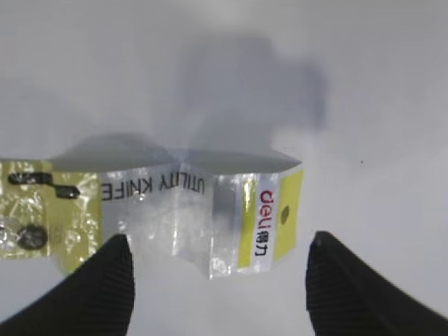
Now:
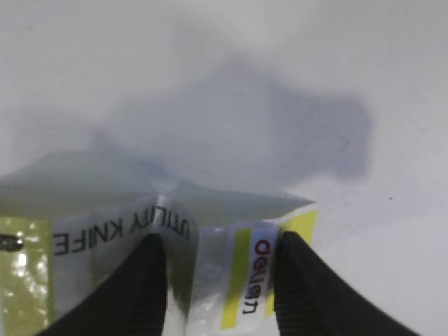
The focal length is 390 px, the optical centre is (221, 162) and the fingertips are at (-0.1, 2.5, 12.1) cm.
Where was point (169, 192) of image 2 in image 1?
[186, 158]
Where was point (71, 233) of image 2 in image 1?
[113, 184]
